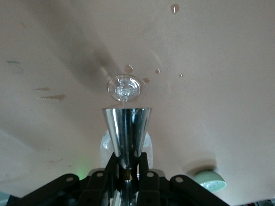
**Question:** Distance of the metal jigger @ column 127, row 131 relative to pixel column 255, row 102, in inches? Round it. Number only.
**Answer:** 17

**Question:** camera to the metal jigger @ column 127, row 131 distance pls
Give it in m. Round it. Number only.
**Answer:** 0.13

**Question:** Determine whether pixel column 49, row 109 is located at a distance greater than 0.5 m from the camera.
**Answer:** no

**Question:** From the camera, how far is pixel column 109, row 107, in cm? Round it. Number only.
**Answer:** 39

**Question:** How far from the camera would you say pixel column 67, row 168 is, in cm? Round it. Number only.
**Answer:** 57

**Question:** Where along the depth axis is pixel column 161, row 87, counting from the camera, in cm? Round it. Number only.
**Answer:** 36

